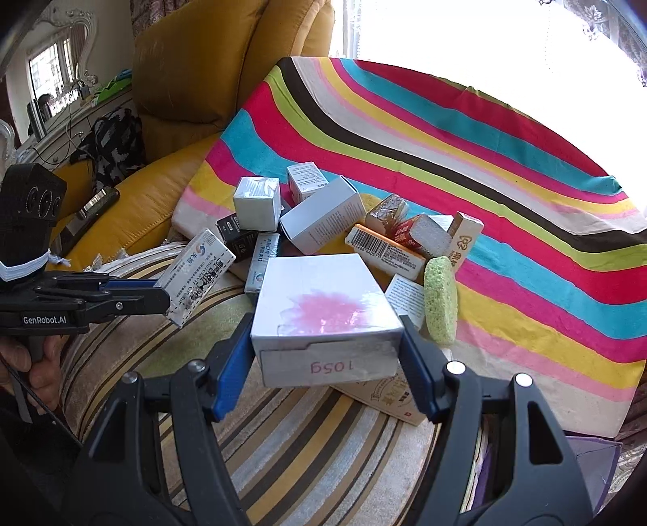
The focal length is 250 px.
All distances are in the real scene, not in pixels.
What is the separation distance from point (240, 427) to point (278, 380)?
7.6 centimetres

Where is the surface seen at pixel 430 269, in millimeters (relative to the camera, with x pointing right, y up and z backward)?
(81, -14, -186)

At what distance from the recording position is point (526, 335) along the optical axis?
206 millimetres

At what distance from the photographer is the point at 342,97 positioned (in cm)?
49.6

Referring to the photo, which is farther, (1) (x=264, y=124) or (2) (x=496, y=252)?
(1) (x=264, y=124)

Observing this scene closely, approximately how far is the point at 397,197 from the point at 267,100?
0.30 metres

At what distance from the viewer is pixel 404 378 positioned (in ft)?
0.48

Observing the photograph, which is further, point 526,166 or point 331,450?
point 526,166

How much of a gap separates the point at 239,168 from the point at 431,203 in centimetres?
31.2

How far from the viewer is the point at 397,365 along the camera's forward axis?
0.339ft

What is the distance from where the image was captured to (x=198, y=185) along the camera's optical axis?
0.34 meters

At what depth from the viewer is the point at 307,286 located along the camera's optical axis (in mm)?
126

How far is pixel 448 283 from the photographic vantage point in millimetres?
187

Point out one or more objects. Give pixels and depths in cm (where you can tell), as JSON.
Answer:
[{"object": "green sponge", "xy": [440, 302], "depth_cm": 16.8}, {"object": "phone", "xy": [97, 202]}, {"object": "rainbow-striped cushion", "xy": [445, 162], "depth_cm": 43.4}]

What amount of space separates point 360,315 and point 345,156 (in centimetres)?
37.6

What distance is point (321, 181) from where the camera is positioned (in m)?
0.30

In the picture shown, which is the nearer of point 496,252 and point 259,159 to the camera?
point 496,252

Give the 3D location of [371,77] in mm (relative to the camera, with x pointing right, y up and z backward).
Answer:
(116, 459, -533)
